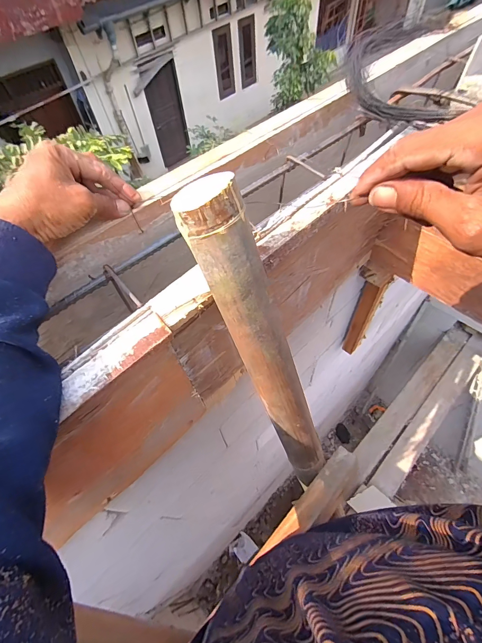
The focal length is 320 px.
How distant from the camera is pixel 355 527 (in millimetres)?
369

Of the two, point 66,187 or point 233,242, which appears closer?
point 233,242

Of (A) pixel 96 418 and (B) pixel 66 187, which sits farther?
(A) pixel 96 418

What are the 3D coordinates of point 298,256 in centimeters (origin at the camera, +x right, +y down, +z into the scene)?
(8.0, -9.1, 43.9)

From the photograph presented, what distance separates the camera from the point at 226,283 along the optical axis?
0.26 meters

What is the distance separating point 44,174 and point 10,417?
0.658ft

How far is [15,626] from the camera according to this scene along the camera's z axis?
0.16 m

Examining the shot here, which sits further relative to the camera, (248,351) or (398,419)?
(398,419)

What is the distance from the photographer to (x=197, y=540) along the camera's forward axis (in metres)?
1.99

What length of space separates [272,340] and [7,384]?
0.700 feet

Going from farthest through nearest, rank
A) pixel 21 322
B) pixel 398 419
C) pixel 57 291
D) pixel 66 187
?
pixel 398 419 → pixel 57 291 → pixel 66 187 → pixel 21 322

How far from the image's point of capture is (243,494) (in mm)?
2245

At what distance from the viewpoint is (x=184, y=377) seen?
1.365 feet

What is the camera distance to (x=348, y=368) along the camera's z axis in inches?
73.50

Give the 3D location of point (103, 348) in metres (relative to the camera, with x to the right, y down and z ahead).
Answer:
(-0.122, 0.024, 0.278)

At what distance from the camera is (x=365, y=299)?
846 mm

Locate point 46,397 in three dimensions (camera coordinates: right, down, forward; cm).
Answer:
(-14.6, 5.7, 23.7)

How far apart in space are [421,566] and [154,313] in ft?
0.95

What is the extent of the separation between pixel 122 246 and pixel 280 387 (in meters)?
0.24

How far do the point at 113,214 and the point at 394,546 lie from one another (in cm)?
40.9

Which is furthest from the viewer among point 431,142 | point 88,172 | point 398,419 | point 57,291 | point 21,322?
point 398,419

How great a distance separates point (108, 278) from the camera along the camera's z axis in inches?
13.50

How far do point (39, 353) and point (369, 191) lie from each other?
0.27m
